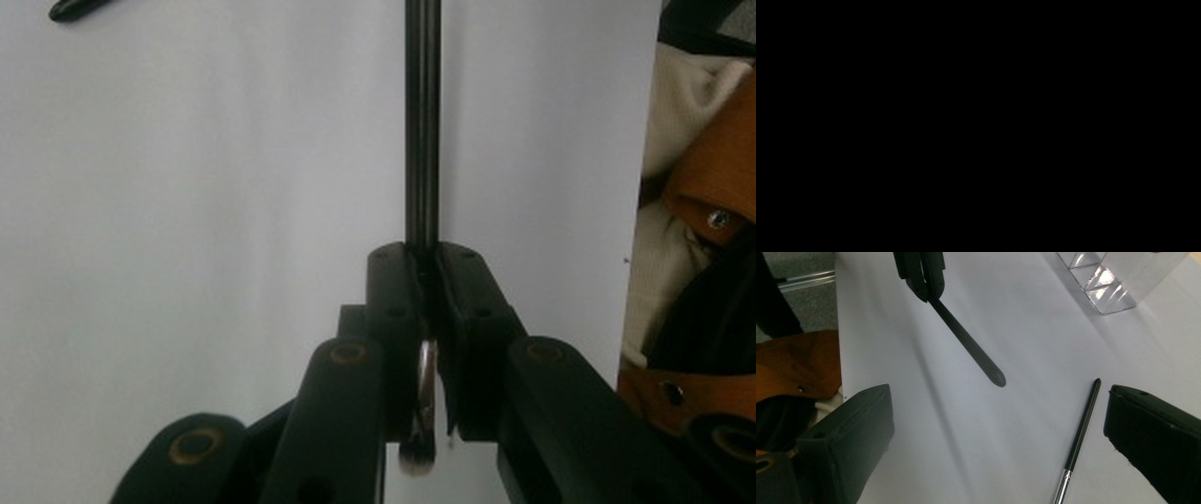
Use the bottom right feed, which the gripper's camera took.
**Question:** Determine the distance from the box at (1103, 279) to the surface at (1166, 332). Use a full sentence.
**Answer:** A string stretched from the box at (1103, 279) to the surface at (1166, 332) would measure 10.4 cm.

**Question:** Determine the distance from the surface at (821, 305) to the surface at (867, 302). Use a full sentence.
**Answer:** A string stretched from the surface at (821, 305) to the surface at (867, 302) would measure 110.7 cm.

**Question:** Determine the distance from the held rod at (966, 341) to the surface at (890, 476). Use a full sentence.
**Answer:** A string stretched from the held rod at (966, 341) to the surface at (890, 476) would measure 13.8 cm.

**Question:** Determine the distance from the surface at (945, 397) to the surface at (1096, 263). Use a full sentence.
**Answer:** A string stretched from the surface at (945, 397) to the surface at (1096, 263) would measure 23.5 cm.

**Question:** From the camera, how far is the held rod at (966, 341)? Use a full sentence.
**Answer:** The camera is separated from the held rod at (966, 341) by 13.4 cm.

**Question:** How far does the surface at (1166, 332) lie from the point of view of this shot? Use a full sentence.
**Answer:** As far as I can tell, the surface at (1166, 332) is 27.4 cm from the camera.

